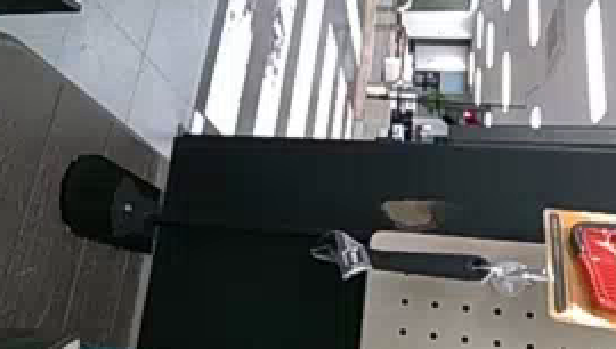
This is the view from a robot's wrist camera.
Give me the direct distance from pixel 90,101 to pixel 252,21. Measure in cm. 218.4cm.
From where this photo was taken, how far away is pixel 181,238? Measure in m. 0.585m.
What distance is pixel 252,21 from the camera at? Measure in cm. 252.6cm.
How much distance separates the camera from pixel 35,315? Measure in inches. 16.2in.
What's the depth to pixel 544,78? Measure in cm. 387.3cm.
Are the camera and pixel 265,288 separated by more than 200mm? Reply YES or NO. YES.
